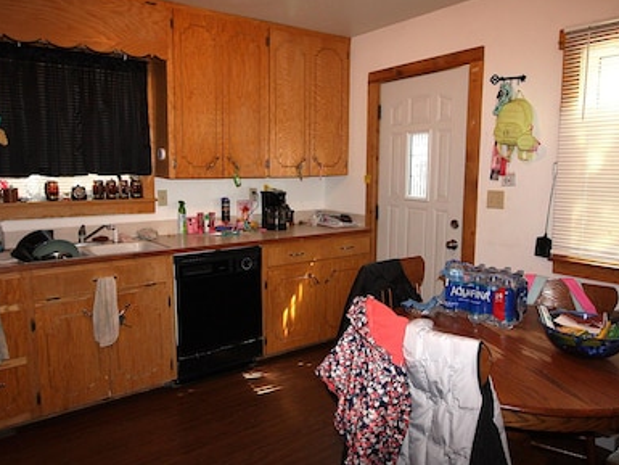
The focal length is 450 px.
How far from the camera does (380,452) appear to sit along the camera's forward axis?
5.04 feet

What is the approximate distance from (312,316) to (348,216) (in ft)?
3.20

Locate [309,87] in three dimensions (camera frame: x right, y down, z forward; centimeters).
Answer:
(-1, -123, 382)

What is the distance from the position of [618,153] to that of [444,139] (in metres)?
1.12

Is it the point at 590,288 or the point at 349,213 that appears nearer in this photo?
the point at 590,288

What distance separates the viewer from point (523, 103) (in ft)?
9.21

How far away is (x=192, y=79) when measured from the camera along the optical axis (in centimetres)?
320

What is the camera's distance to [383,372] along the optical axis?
1503 mm

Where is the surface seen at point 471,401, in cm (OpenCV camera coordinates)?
(45, 47, 130)

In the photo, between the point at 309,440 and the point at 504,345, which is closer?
the point at 504,345

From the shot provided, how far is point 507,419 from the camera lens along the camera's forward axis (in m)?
1.38

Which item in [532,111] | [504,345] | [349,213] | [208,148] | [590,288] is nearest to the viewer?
[504,345]

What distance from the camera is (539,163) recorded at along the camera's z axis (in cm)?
279

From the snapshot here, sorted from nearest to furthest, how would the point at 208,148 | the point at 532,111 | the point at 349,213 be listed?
the point at 532,111 < the point at 208,148 < the point at 349,213

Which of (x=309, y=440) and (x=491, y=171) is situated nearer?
(x=309, y=440)

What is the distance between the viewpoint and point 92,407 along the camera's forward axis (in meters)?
2.77

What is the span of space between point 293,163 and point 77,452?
8.26ft

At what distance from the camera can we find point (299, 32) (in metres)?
3.69

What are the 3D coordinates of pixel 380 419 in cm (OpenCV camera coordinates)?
(23, 61, 150)

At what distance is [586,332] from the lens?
1.69 meters

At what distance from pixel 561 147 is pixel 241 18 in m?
2.37

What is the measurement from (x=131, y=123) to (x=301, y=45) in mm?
1530

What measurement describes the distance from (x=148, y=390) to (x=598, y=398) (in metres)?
2.53
